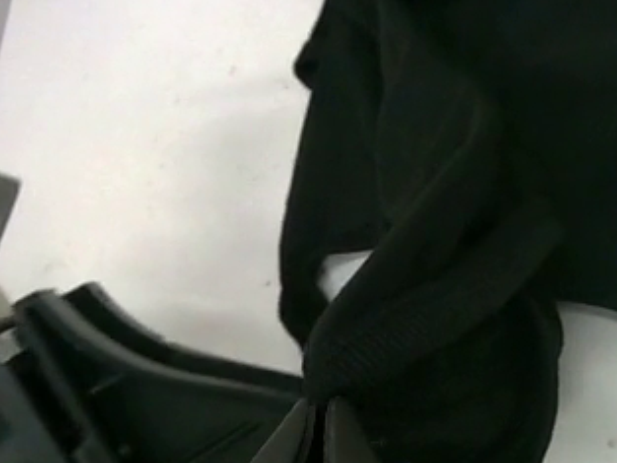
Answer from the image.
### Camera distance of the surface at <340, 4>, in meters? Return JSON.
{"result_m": 0.385}

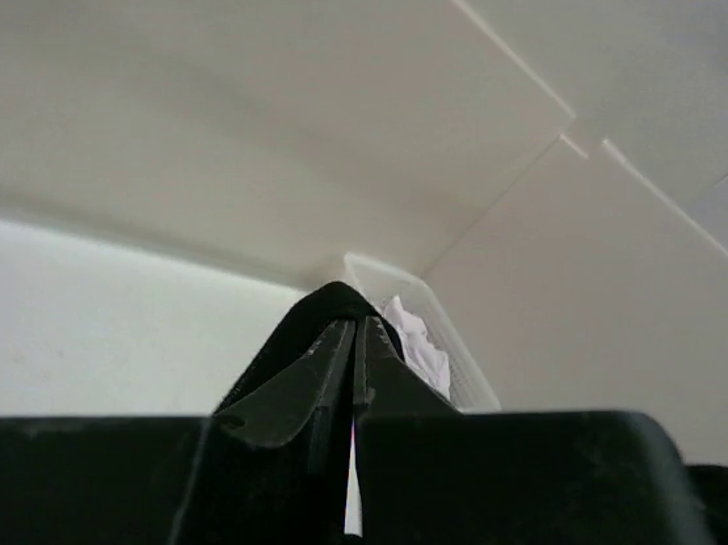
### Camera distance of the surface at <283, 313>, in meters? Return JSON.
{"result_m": 0.888}

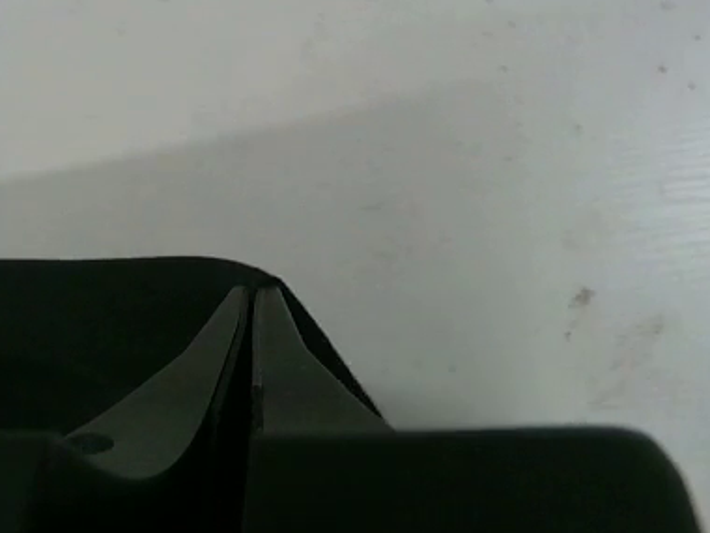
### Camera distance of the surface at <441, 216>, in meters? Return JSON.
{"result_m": 0.381}

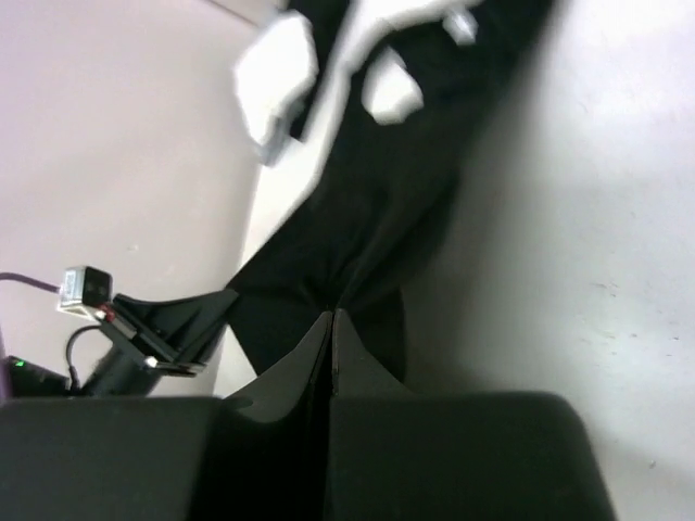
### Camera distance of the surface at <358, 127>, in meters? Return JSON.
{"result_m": 0.466}

